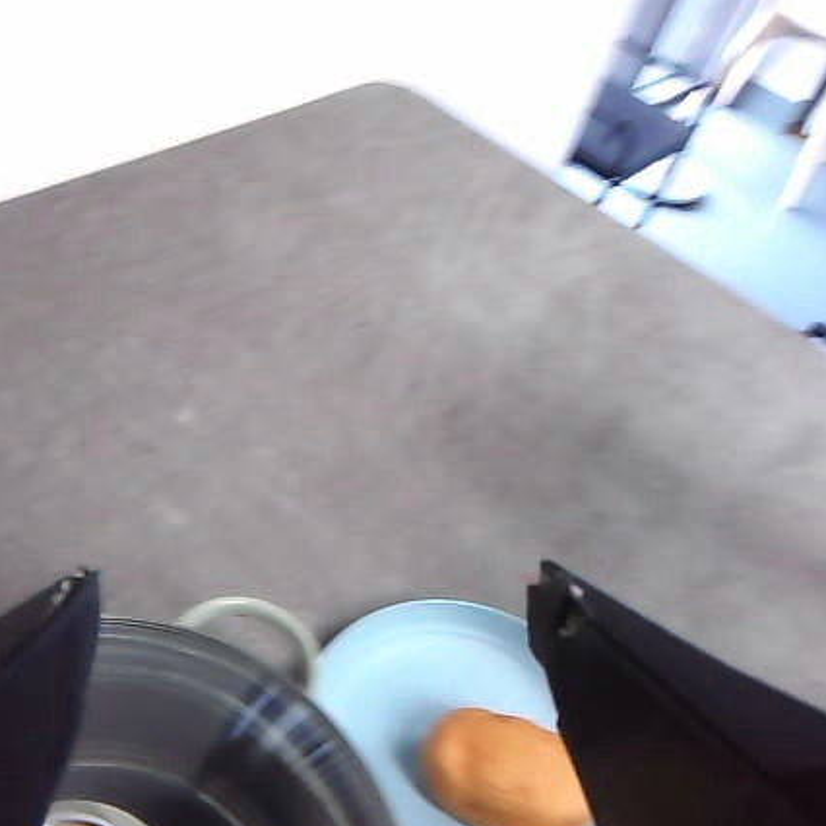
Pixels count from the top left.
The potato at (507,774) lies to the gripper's right.
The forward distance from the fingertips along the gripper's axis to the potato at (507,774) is 23.8 cm.
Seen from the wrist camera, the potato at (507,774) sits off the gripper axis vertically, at 25.2 cm down.
